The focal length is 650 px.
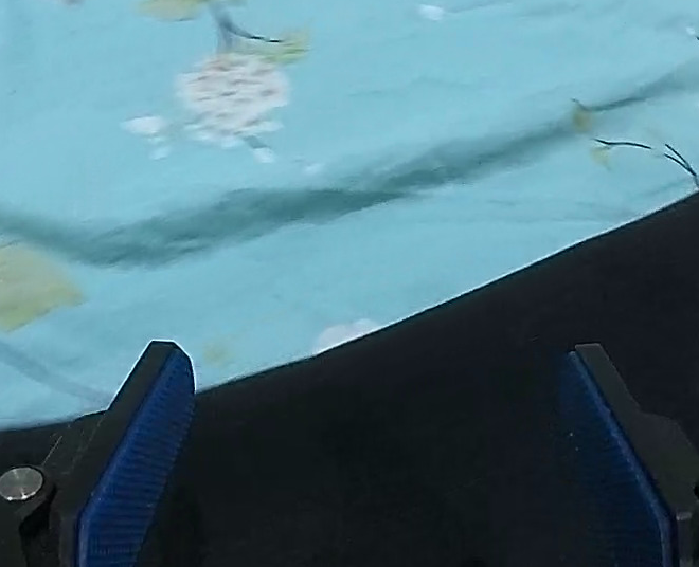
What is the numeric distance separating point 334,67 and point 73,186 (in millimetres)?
125

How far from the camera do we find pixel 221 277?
0.752ft

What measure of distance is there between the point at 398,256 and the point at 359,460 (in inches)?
3.29

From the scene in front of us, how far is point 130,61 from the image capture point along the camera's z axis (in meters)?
0.27

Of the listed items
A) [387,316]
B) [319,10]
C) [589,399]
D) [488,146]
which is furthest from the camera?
[319,10]

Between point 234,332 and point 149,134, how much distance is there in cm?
9.3

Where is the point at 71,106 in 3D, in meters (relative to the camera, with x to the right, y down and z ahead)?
(-0.119, -0.072, 0.253)

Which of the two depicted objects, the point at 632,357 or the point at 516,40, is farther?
the point at 516,40

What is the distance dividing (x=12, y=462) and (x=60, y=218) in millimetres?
94

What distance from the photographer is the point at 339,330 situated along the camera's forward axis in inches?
8.91

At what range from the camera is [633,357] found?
21.7 cm

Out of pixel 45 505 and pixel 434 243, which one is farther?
pixel 434 243

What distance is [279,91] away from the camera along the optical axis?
0.27 m

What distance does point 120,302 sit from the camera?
0.22 m

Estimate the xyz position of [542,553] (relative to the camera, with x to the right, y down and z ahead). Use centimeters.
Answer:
(5.8, 8.6, 18.5)

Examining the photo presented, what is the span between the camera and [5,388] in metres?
0.20

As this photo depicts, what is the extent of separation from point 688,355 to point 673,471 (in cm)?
16.4

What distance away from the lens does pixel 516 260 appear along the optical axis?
24.4 centimetres

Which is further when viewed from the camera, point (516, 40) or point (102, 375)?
point (516, 40)

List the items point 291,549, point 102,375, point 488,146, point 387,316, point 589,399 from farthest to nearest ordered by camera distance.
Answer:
point 488,146 > point 387,316 > point 102,375 > point 291,549 > point 589,399

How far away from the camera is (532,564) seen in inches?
7.18

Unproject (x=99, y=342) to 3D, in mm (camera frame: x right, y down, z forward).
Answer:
(-85, 22, 211)
